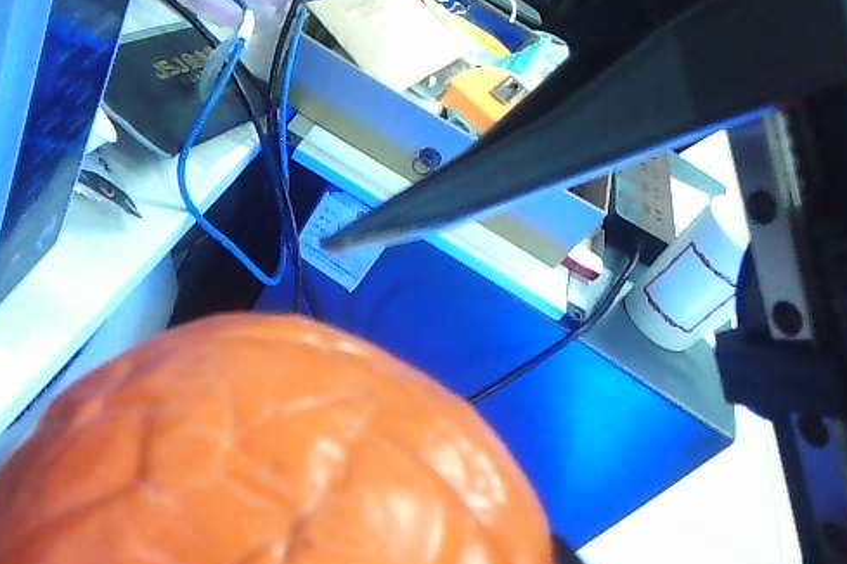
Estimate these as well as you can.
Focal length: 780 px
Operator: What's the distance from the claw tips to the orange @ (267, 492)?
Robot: 2.2 cm.
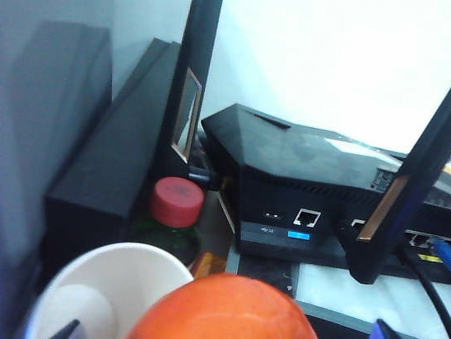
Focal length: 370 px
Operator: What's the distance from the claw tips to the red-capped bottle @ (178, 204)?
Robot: 12.0 cm.
